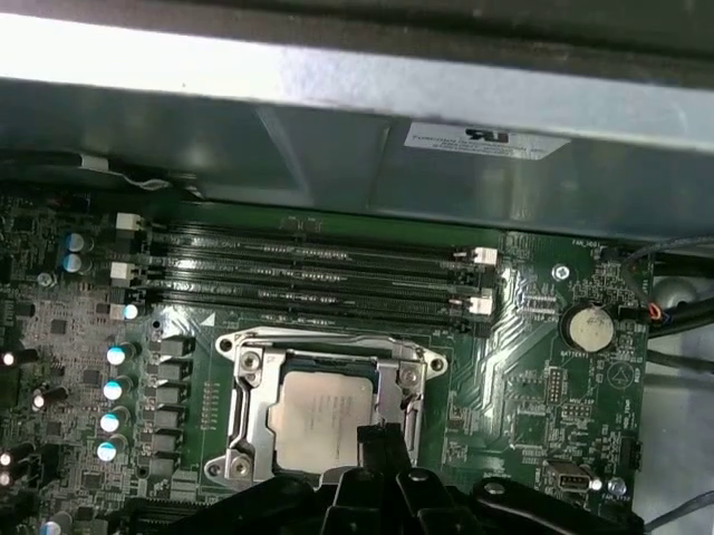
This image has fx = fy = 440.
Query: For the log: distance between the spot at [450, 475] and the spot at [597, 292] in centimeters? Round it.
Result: 11 centimeters
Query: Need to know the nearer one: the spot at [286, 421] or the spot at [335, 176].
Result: The spot at [335, 176]
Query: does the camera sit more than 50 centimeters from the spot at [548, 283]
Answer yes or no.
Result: No
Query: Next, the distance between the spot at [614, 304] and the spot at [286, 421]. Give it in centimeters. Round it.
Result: 16 centimeters
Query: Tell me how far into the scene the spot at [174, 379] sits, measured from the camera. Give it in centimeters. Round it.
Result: 19 centimeters
